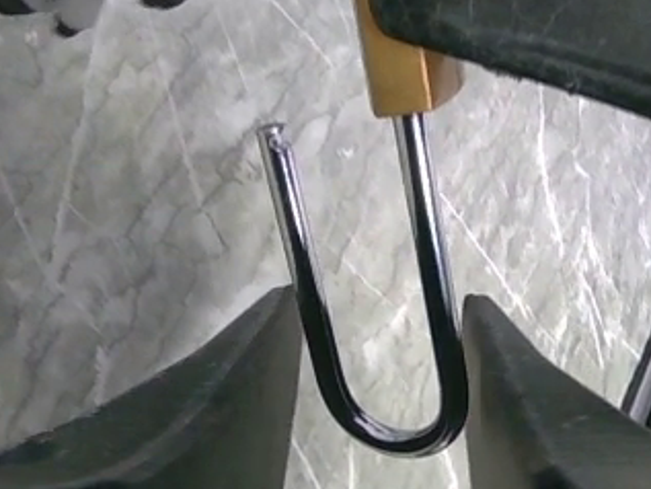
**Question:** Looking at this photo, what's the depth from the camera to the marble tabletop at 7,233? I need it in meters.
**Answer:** 0.165 m

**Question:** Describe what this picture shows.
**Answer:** A shiny metal U-shaped bar, like an open padlock shackle, sits between two dark gripper fingers. One end of the bar goes into a brass-coloured block, and a dark object covers part of the block at the top right. The background is a grey marbled surface with pale and dark veins.

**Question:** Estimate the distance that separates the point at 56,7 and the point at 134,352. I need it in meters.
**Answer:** 0.074 m

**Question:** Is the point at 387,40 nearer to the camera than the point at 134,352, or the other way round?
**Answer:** the point at 387,40

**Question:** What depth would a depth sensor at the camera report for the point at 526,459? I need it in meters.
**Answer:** 0.075 m

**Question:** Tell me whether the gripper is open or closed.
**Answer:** The gripper is partly open, with its fingers on either side of the curved metal bar.

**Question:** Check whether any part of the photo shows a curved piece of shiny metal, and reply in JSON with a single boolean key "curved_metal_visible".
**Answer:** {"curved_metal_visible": true}

